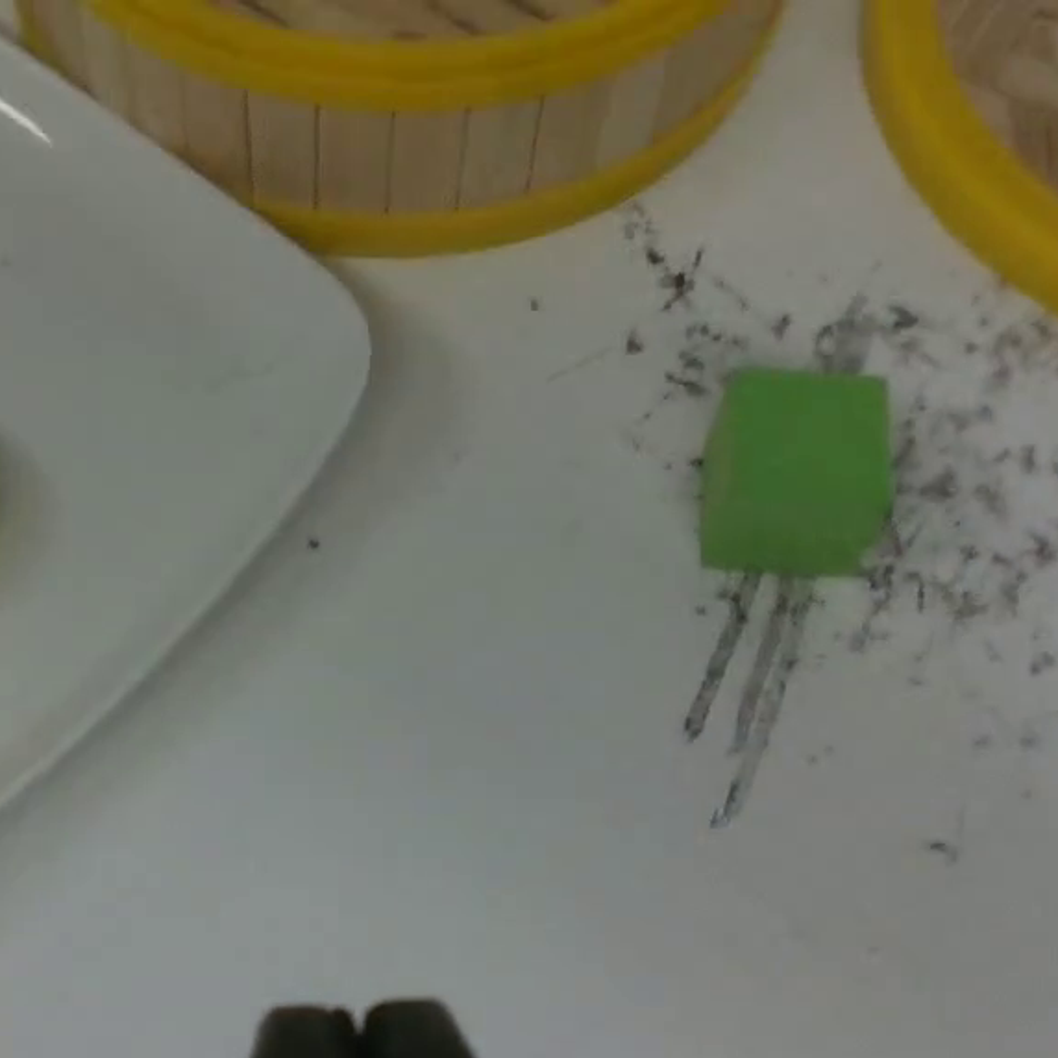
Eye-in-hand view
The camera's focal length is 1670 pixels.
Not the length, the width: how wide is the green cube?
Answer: Looks like 0.040 m.
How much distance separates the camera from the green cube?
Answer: Close to 0.373 m.
